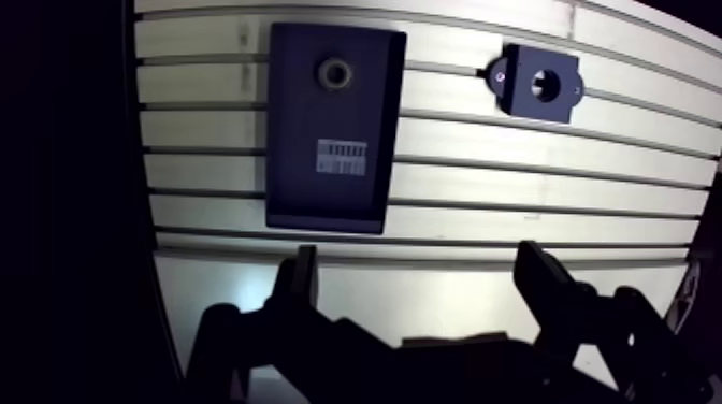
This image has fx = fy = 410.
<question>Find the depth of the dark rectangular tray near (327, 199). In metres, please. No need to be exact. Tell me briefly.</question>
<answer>0.45 m.</answer>
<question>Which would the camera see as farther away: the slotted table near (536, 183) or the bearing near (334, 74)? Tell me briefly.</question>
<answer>The more distant is the slotted table.</answer>
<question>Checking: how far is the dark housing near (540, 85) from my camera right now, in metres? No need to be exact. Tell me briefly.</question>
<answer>Approximately 0.40 m.</answer>
